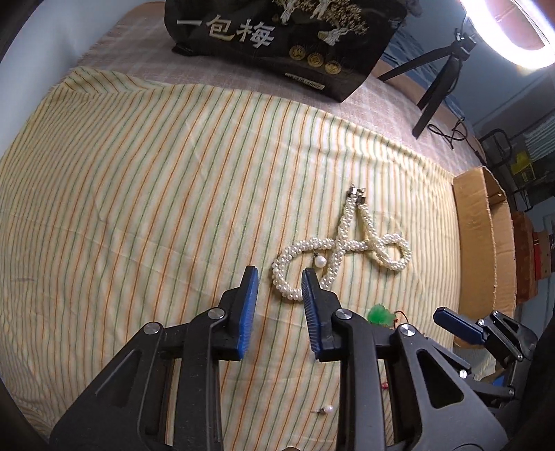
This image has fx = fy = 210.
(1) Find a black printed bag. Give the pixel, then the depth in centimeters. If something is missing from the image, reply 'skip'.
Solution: (277, 37), 15.9 centimeters
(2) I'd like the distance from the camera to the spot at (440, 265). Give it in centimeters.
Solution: 19.7 centimeters.
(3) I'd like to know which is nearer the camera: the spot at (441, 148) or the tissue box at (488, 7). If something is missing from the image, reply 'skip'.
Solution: skip
